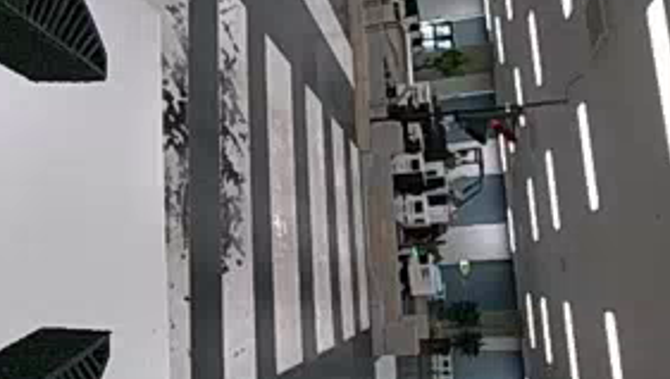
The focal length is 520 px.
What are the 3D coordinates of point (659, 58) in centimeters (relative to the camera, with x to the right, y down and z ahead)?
(235.0, -95.4, 397.2)

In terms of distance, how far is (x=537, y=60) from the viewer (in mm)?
8626

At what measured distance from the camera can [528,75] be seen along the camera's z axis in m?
9.649

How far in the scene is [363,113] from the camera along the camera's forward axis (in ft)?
22.493

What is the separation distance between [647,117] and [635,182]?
0.664m

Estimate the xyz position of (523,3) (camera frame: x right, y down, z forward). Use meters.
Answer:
(3.284, -3.271, 9.445)

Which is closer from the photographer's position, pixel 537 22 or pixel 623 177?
pixel 623 177

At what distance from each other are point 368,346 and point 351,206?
1.712 m

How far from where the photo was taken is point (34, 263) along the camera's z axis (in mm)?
458

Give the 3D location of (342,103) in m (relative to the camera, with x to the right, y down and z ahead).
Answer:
(0.066, -0.970, 5.925)

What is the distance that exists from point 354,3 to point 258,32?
409.5cm

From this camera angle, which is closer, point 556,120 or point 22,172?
point 22,172

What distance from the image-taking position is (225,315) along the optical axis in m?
2.514

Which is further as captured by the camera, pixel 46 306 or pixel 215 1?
pixel 215 1

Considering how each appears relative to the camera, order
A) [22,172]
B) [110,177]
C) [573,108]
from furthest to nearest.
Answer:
[573,108] > [110,177] > [22,172]

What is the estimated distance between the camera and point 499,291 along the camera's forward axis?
1371.1 cm

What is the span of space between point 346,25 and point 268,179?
4091 millimetres

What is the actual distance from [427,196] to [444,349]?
19.146 feet

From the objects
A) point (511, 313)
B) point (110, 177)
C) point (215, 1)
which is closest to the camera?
point (110, 177)

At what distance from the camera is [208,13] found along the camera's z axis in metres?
2.670

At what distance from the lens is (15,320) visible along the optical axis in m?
0.430

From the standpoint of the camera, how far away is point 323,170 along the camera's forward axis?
4.768 meters

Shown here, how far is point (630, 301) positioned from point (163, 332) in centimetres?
550.8
